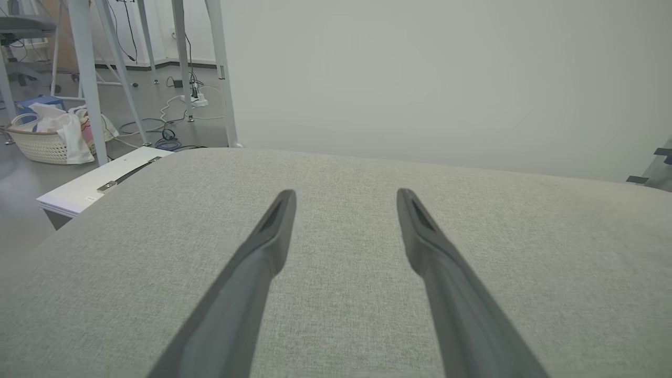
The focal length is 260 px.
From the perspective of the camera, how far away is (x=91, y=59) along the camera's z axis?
787mm

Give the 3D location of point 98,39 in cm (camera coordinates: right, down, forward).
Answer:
(-215.9, -128.2, 222.4)

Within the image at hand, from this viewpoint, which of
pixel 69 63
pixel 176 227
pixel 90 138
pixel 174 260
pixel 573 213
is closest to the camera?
pixel 174 260

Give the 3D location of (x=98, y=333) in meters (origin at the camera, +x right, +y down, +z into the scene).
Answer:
(-0.185, 0.121, 0.188)

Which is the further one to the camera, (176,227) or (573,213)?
(573,213)

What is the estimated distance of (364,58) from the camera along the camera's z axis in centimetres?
59.5

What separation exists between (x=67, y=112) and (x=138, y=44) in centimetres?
185.8

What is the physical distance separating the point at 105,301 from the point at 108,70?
10.363 feet

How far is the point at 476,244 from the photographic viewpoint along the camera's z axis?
28.8 cm

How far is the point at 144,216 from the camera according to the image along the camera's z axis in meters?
0.303

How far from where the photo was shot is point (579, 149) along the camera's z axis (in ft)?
2.158

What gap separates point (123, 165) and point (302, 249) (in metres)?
0.780

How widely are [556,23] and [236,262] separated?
75.6cm

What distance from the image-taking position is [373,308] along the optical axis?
8.66 inches

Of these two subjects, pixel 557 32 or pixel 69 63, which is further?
pixel 69 63

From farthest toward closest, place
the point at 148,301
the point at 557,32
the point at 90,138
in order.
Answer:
the point at 90,138
the point at 557,32
the point at 148,301

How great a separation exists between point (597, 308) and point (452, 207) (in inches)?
6.74

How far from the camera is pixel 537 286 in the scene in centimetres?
24.6

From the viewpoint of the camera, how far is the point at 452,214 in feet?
1.085

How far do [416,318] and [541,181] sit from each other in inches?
15.81

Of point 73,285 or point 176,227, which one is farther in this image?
point 176,227

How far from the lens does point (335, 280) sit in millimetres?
240

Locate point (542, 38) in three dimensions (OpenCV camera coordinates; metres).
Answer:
(0.449, -0.307, 0.535)
